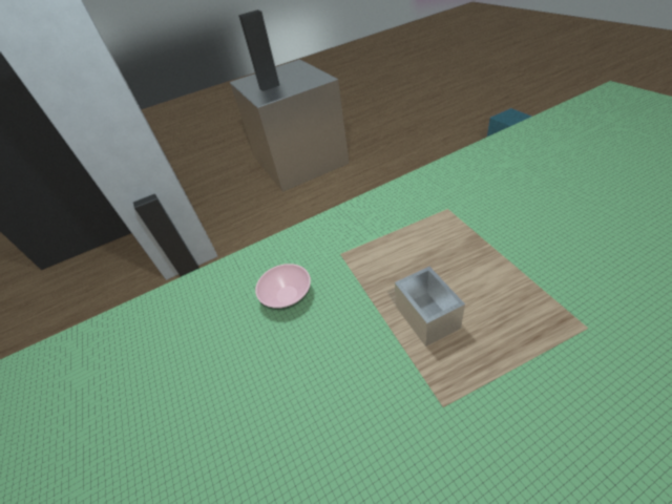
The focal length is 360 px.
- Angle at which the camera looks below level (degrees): 44
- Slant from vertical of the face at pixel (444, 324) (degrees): 0
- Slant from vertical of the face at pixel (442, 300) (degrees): 1
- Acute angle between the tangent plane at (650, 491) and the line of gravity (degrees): 90
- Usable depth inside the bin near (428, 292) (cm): 6
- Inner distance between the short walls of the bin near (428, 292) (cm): 8
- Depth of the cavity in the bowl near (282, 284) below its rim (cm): 3
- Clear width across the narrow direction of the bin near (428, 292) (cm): 5
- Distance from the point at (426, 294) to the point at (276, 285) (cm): 28
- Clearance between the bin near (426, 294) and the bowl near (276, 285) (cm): 15
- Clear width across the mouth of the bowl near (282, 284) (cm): 10
